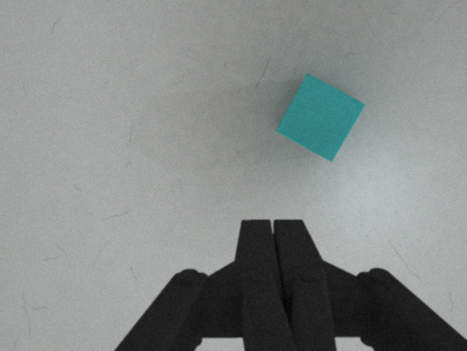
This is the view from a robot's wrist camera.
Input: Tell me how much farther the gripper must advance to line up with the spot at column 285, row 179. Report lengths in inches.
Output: 5.1 inches.
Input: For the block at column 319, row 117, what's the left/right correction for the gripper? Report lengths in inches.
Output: Right by 1.3 inches.
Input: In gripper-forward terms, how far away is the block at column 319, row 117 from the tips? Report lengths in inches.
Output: 4.1 inches.
